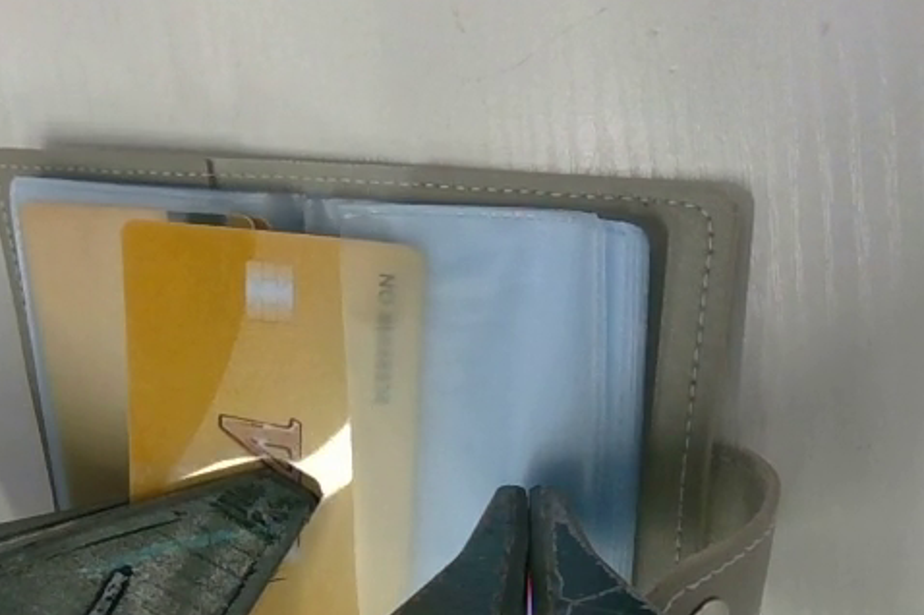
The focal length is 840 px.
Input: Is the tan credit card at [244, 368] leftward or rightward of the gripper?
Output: Looks like left.
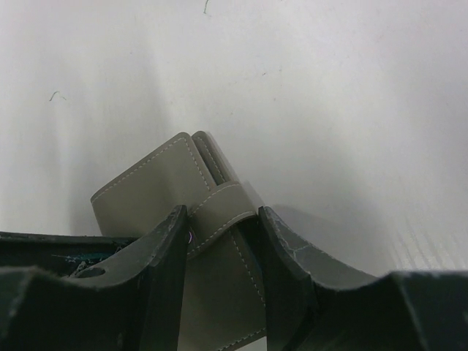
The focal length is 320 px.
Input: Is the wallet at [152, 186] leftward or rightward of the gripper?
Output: Looks like left.
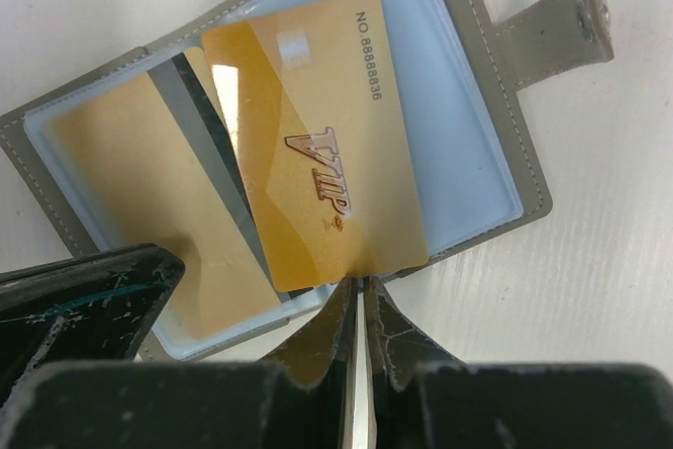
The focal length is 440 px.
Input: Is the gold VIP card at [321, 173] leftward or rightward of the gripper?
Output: Looks like left.
